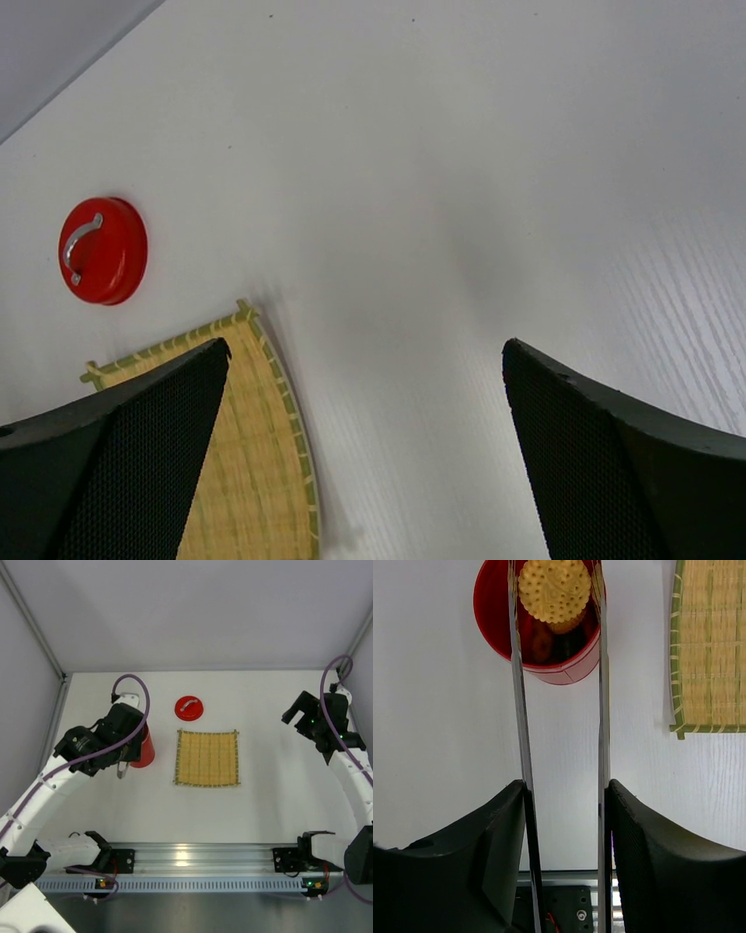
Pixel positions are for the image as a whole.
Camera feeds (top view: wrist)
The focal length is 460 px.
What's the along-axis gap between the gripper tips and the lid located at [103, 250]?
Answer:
0.225 m ahead.
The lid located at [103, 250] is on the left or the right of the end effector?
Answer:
Easy: left.
